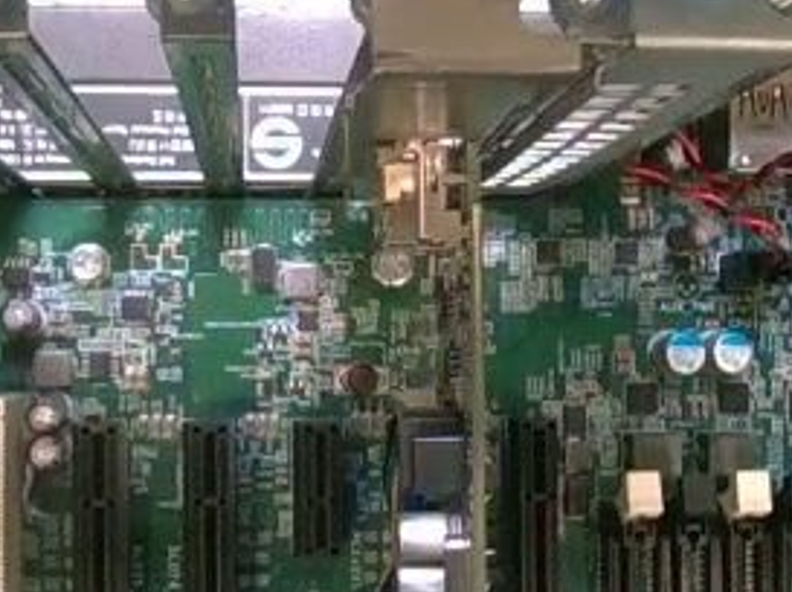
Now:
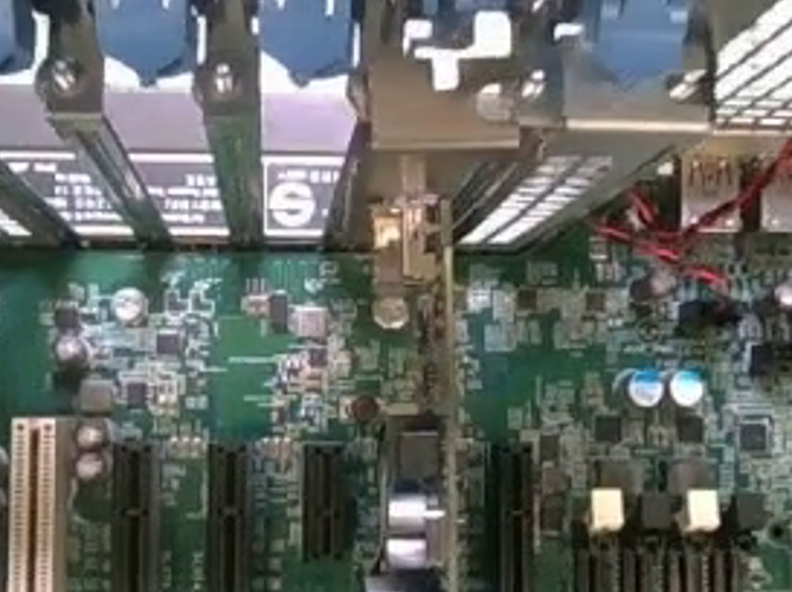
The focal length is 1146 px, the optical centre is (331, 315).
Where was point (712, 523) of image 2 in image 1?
[763, 509]
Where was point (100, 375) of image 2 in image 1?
[56, 345]
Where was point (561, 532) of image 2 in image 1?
[588, 516]
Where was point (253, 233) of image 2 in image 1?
[232, 178]
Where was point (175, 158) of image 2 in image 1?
[130, 90]
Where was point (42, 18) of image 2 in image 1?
out of view
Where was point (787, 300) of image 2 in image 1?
out of view
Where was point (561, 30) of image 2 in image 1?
out of view
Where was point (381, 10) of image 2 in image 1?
out of view
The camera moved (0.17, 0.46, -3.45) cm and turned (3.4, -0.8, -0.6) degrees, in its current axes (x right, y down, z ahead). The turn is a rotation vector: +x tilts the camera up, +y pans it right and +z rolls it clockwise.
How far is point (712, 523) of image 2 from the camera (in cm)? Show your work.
Same point in image 1: (763, 509)
Lens distortion: small
Without the rotation = (763, 509) rotated by (-3.4, 0.8, 0.6) degrees = (784, 586)
Shift in x = 784 - 712 = 72 px
Pixels from centre = 784 - 331 = 453 px
Depth = (focal length · move right - pixels from centre · move ahead) / shift = (1146 · 0.17 - 453 · (-3.45)) / 72 = (194.82 - (-1562.85)) / 72 = 1757.67 / 72 = 24.4 cm
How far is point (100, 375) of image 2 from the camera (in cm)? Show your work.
Same point in image 1: (56, 345)
Lens distortion: small
Without the rotation = (56, 345) rotated by (-3.4, 0.8, 0.6) degrees = (71, 410)
Shift in y = 410 - 375 = 35 px
Pixels from centre = 410 - 315 = 95 px
Depth = (focal length · move down - pixels from centre · move ahead) / shift = (1146 · 0.46 - 95 · (-3.45)) / 35 = (527.16 - (-327.75)) / 35 = 854.91 / 35 = 24.4 cm
